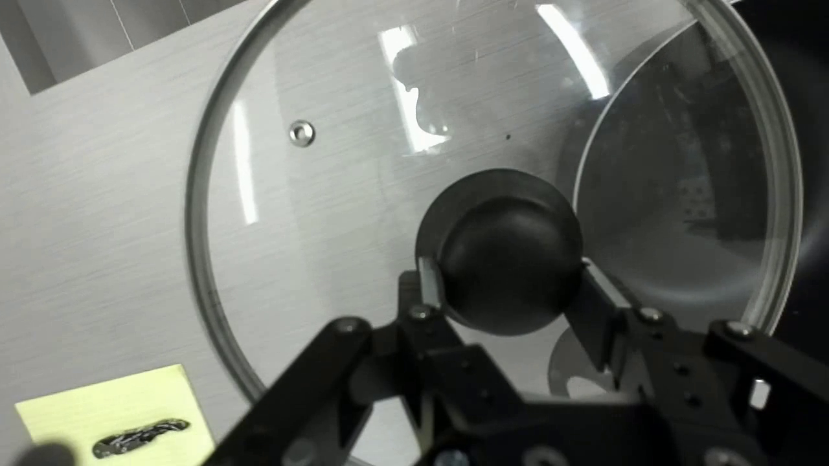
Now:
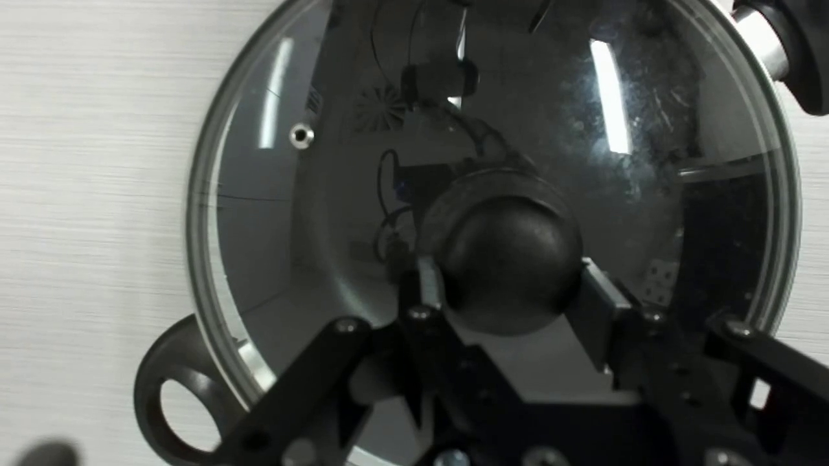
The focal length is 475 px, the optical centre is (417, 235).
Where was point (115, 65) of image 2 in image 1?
[394, 177]
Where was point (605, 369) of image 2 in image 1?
on the gripper
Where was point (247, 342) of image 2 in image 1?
hidden
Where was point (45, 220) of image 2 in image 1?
[373, 304]
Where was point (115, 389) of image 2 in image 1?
hidden
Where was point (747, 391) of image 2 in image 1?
on the gripper
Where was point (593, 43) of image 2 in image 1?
out of view
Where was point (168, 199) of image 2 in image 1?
hidden
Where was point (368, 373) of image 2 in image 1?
on the gripper
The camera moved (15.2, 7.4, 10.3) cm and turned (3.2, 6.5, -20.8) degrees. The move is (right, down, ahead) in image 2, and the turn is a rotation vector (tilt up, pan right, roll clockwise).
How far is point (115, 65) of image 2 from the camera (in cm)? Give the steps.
In image 1: (394, 177)
Lens distortion: small
Without the rotation = (394, 177) rotated by (-3.2, -6.5, 20.8) degrees = (358, 189)
Shift in x = 358 - 115 = 243 px
Pixels from centre = 358 - 417 = -59 px
Depth = (focal length × move right - pixels from centre × move ahead) / shift = (475 × 15.2 - (-59) × 10.3) / 243 = (7220 - (-607.7)) / 243 = 7827.7 / 243 = 32.2 cm
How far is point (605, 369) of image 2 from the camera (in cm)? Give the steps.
In image 1: it moves with the camera, so can't triangulate
Estimated depth ≈ 14.1 cm
